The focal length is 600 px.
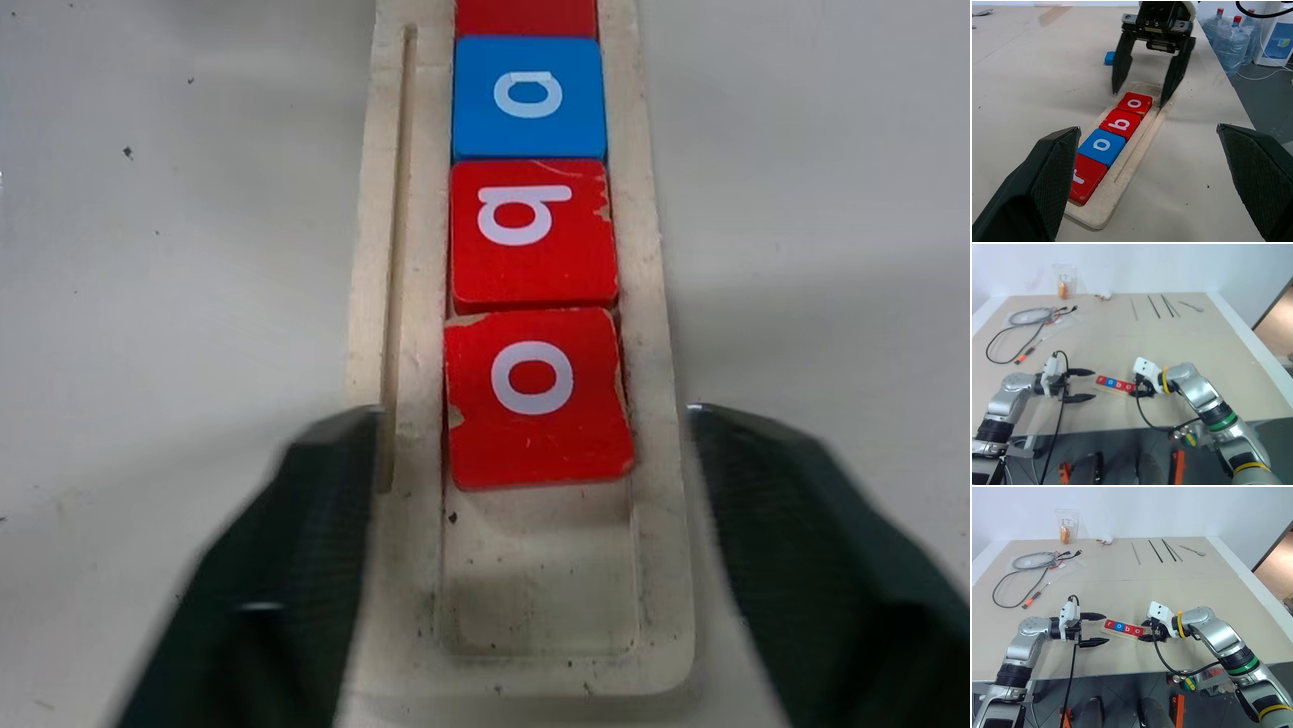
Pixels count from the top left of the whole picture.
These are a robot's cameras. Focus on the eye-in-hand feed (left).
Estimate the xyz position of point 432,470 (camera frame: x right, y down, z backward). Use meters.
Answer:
(-0.008, 0.018, -0.103)

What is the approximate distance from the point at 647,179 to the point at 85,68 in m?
0.13

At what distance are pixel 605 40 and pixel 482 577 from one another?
0.383ft

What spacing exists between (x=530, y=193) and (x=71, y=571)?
0.11m

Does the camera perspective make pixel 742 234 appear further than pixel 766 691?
Yes

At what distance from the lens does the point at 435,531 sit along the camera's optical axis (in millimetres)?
101

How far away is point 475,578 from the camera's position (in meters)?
0.10

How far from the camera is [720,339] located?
0.387ft

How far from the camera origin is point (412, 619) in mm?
96

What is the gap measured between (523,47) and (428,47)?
0.02 meters

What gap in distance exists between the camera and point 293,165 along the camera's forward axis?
131mm

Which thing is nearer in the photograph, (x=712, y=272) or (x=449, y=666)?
(x=449, y=666)

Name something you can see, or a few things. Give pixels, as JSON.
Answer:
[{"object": "top red block", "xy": [526, 17]}]

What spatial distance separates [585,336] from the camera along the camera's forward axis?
0.342 feet

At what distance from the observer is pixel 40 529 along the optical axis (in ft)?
0.35

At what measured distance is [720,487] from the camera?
0.294 feet

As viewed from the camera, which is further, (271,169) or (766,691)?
(271,169)

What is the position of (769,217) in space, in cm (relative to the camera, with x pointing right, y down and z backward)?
(6.3, -3.2, -12.7)
